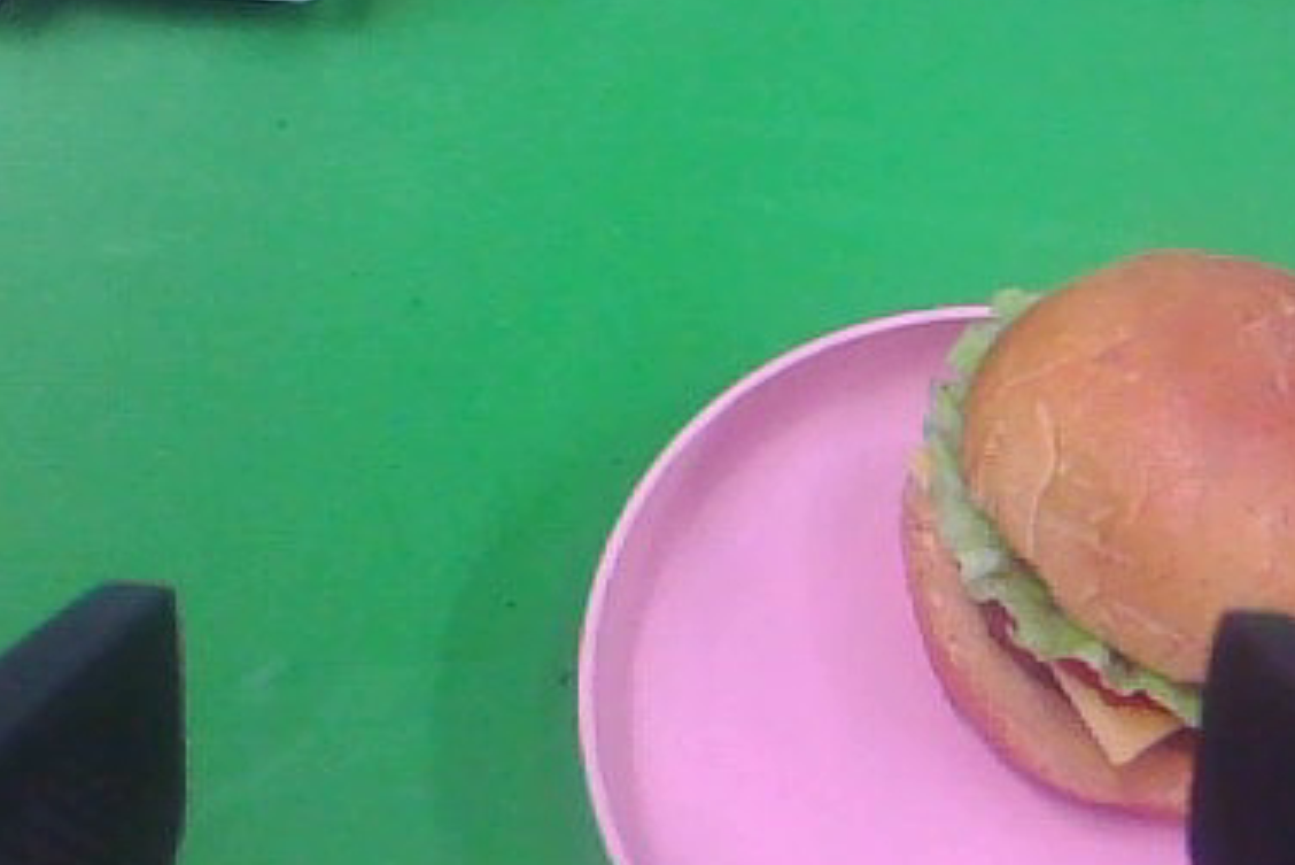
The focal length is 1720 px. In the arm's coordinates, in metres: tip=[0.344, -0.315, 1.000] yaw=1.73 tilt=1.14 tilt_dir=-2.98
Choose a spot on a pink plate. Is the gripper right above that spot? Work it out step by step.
Pink plate: at (745, 849)
Spot straight below the gripper: below the picture
Offset right in the picture ~ 0.012 m
Offset up in the picture ~ 0.104 m
Picture right, in the arm's axes = (cos(yaw), sin(yaw)) = (cos(1.73), sin(1.73)) = (-0.159, 0.987)
Picture up, in the arm's axes = (-sin(yaw), cos(yaw)) = (-0.987, -0.159)
Move = offset right * picture right + offset up * picture up = 0.012 * (-0.159, 0.987) + 0.104 * (-0.987, -0.159) = (-0.105, -0.005) m
Target = tip + move = (0.344, -0.315) + (-0.105, -0.005) = (0.239, -0.320) m
Length of the move = sqrt((-0.105)**2 + (-0.005)**2) = 0.105 m
Lined up (within 0.02 m)? 0.105 >= 0.02, so no
